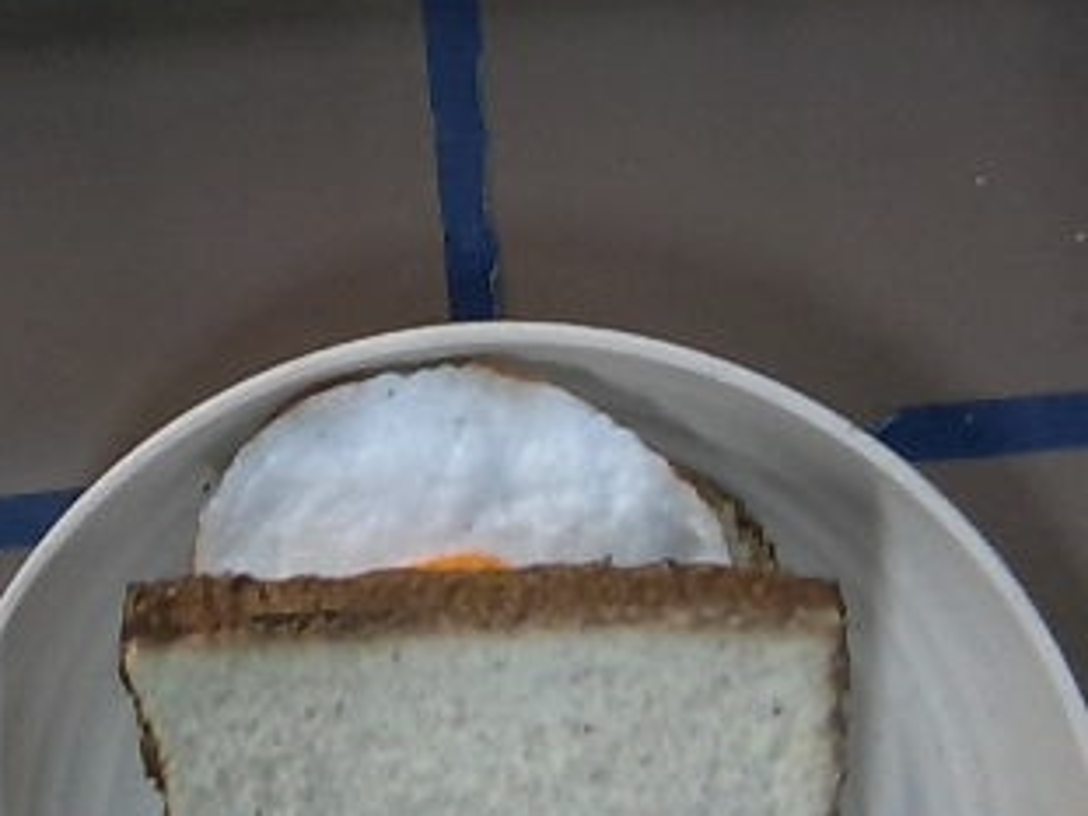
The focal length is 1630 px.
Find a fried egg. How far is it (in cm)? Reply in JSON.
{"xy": [463, 464], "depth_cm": 26.5}
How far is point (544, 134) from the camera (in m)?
0.283
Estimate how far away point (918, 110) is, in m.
0.277
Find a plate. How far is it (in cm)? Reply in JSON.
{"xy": [970, 726], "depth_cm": 27.0}
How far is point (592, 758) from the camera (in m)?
0.245
